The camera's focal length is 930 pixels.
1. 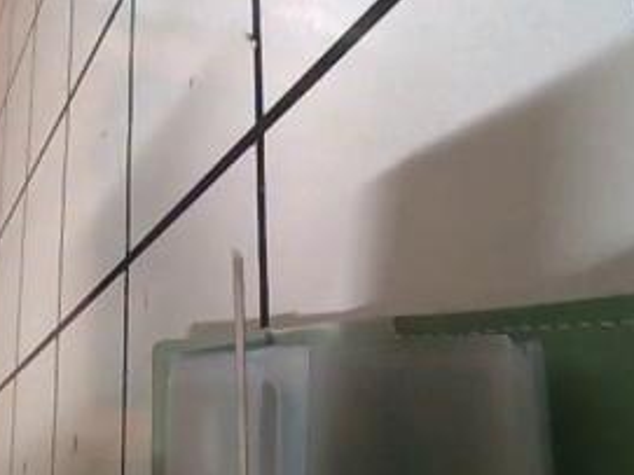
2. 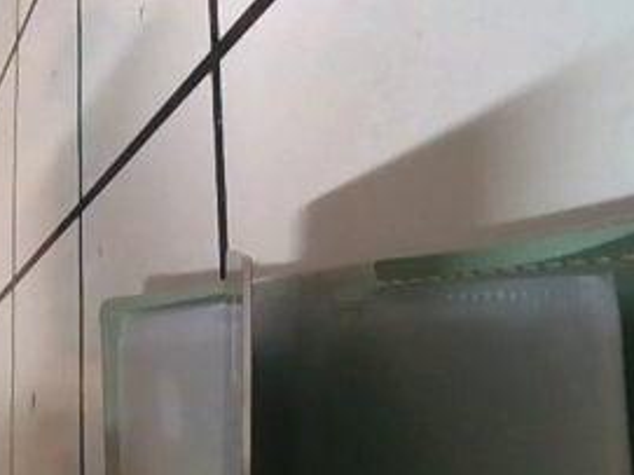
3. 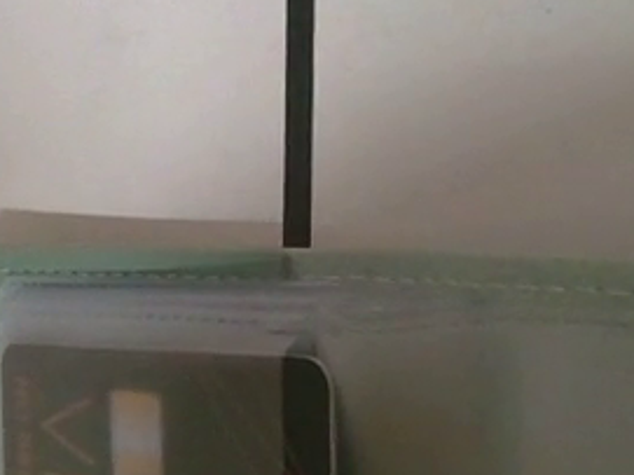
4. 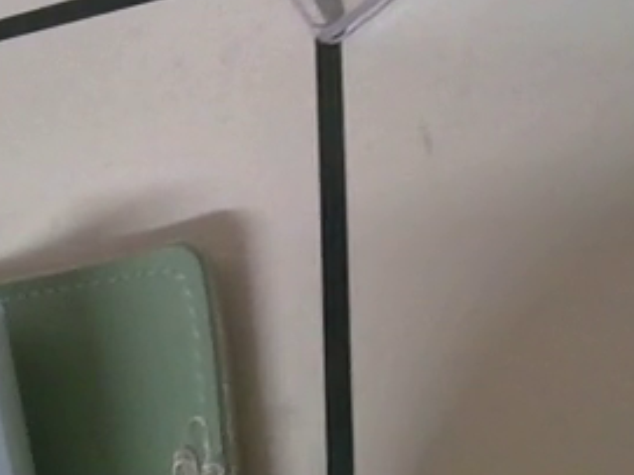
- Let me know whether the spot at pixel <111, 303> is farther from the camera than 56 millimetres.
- yes
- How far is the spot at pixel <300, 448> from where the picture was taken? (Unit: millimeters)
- 123 millimetres
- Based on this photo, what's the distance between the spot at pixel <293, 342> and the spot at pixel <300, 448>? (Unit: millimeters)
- 14 millimetres
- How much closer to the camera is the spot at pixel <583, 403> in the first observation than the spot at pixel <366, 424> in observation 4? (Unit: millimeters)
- 26 millimetres
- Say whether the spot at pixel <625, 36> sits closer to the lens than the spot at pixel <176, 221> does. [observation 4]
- yes
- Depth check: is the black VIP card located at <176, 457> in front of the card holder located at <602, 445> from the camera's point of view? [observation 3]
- no
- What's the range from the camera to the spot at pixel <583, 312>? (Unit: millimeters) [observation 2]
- 84 millimetres
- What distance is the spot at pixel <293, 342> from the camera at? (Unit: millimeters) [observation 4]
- 125 millimetres
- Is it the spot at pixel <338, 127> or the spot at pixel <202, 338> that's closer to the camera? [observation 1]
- the spot at pixel <338, 127>
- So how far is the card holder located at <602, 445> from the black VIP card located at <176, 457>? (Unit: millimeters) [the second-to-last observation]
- 51 millimetres
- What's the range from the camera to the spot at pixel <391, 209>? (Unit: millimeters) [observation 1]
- 141 millimetres
